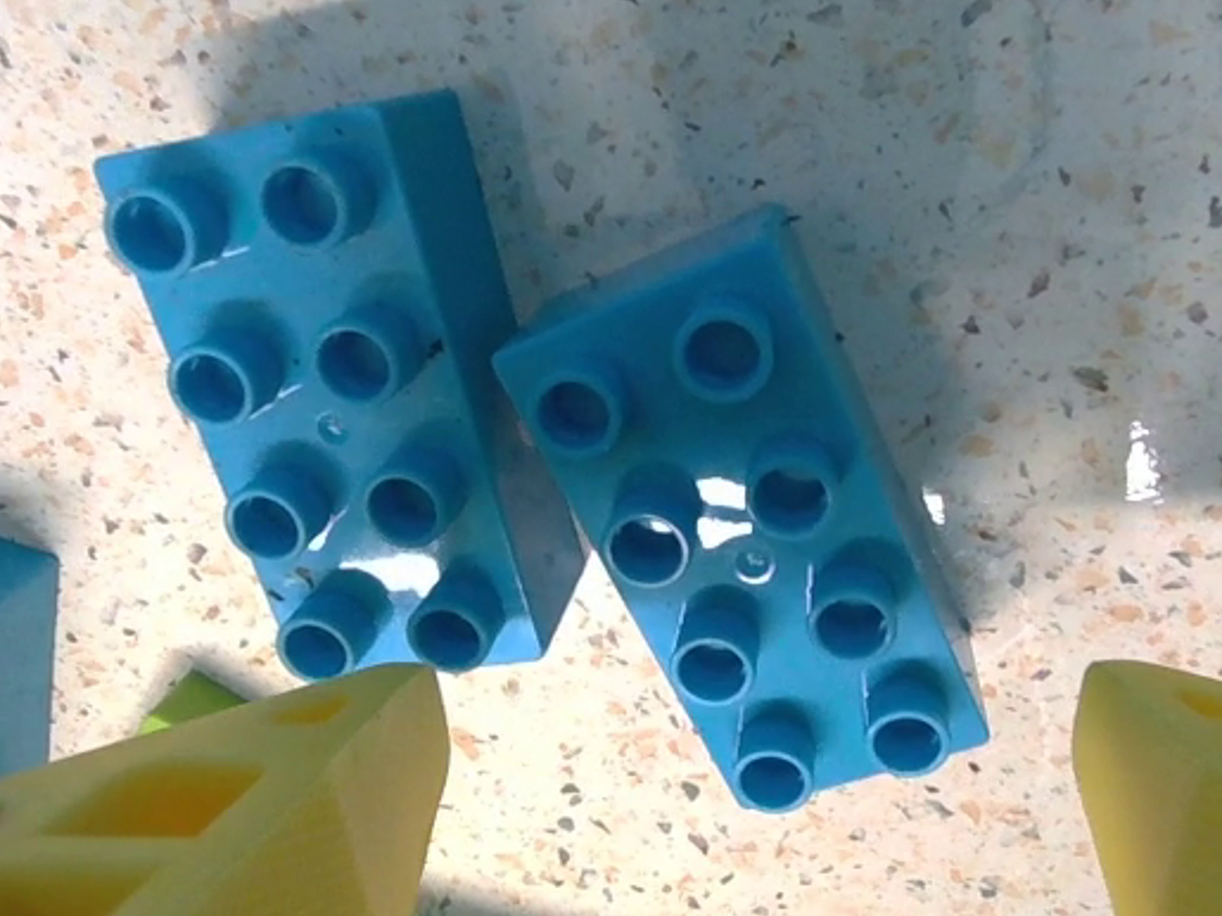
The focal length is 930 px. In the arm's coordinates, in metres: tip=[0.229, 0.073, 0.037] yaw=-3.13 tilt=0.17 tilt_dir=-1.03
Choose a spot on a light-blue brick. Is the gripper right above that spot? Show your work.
Light-blue brick: pixel (736, 509)
Spot straight below the gripper: (763, 657)
Offset right in the image ≈ -0.003 m
Offset up in the image ≈ 0.017 m
Image right, in the arm's axes = (cos(yaw), sin(yaw)) = (cos(-3.13), sin(-3.13)) = (-1.000, -0.012)
Image up, in the arm's axes = (-sin(yaw), cos(yaw)) = (0.012, -1.000)
Move = offset right · image right + offset up · image up = -0.003 · (-1.000, -0.012) + 0.017 · (0.012, -1.000) = (0.003, -0.017) m
Goal = tip + move = (0.229, 0.073) + (0.003, -0.017) = (0.232, 0.056) m
Distance to move = √(0.003² + (-0.017)²) = 0.017 m
Lined up (within 0.02 m)? 0.017 < 0.02, so yes
